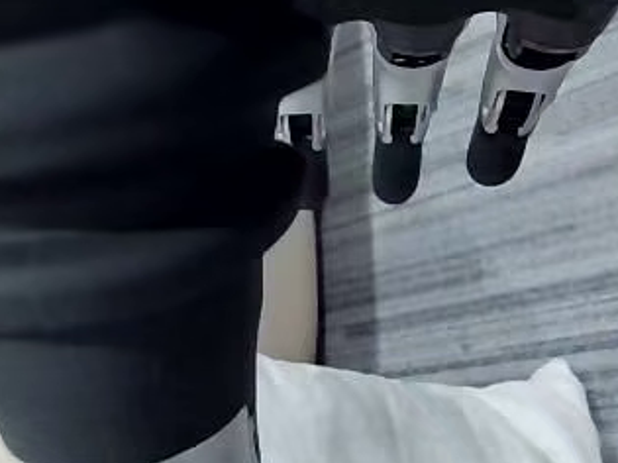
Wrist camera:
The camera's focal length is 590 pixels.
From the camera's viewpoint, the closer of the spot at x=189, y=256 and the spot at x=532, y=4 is the spot at x=189, y=256.
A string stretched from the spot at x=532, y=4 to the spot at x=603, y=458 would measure 46.2 centimeters.
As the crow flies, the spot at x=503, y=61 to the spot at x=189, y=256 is 10.9 centimeters.
